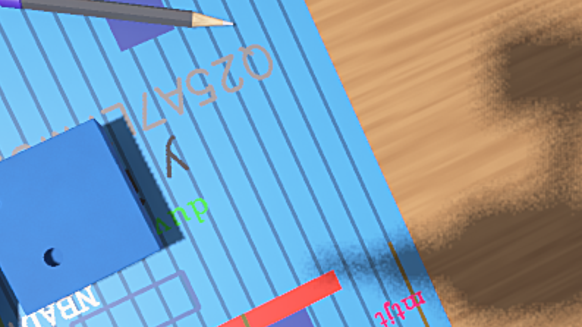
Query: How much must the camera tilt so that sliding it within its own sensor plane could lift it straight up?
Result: 80 deg.
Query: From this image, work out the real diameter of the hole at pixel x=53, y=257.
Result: 1.0 centimetres.
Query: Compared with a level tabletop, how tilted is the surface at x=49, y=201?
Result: 0 deg.
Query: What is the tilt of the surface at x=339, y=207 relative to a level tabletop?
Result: 0 deg.
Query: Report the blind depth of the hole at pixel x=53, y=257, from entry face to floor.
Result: 0.7 centimetres.
